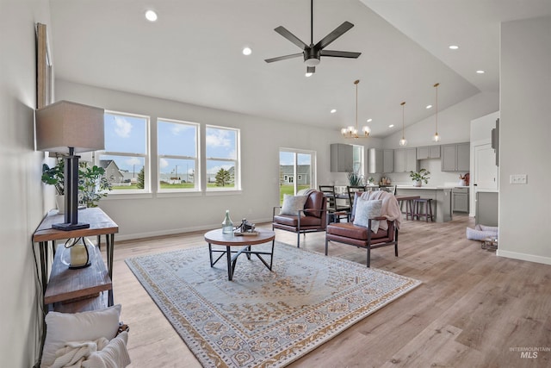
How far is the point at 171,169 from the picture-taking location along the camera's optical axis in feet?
18.5

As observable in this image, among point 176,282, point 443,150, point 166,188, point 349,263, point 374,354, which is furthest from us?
point 443,150

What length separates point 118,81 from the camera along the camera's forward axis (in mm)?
4633

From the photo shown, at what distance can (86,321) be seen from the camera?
1.32 meters

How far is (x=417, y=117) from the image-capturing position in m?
9.23

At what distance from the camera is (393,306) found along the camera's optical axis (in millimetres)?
2457

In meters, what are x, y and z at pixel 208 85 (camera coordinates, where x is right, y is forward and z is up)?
(-1.27, 5.20, 1.86)

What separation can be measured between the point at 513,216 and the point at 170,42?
5464 mm

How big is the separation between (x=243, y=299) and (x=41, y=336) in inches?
57.6

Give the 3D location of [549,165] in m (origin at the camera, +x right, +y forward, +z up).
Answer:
(3.54, 3.53, 0.24)

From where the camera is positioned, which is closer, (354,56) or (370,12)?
(354,56)

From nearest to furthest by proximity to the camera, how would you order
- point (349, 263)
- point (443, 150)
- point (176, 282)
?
1. point (176, 282)
2. point (349, 263)
3. point (443, 150)

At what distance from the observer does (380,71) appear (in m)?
5.90

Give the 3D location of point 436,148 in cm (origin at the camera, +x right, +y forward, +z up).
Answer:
(539, 913, 118)

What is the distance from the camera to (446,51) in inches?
185

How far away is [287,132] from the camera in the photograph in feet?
24.8

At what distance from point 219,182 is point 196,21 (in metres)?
3.42

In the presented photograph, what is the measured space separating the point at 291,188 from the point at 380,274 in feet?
15.3

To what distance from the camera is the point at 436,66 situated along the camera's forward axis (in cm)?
621

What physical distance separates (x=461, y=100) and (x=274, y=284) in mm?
8746

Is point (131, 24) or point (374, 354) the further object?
point (131, 24)

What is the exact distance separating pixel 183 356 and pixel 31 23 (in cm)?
220
